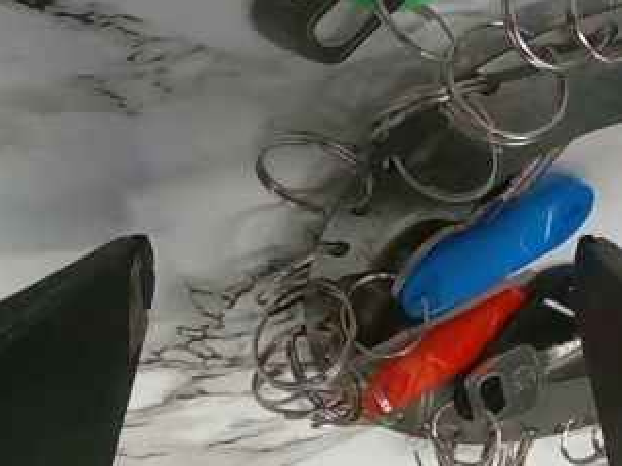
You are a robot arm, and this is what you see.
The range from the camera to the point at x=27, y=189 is 150 millimeters.
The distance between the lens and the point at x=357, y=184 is 154 millimeters.
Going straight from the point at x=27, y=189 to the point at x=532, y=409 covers 139 millimeters.
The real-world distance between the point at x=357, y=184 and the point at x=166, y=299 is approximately 50 millimeters.
